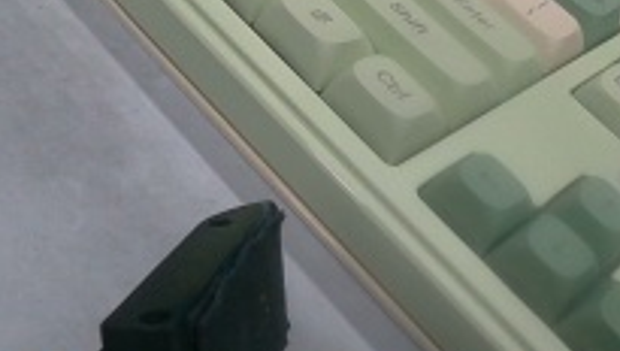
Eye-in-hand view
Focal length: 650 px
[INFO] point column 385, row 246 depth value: 12.9 centimetres
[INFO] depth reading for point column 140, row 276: 13.1 centimetres
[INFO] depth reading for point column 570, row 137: 14.8 centimetres
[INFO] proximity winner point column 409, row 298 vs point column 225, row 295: point column 225, row 295
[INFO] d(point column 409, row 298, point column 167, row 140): 6.4 centimetres
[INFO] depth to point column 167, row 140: 15.3 centimetres
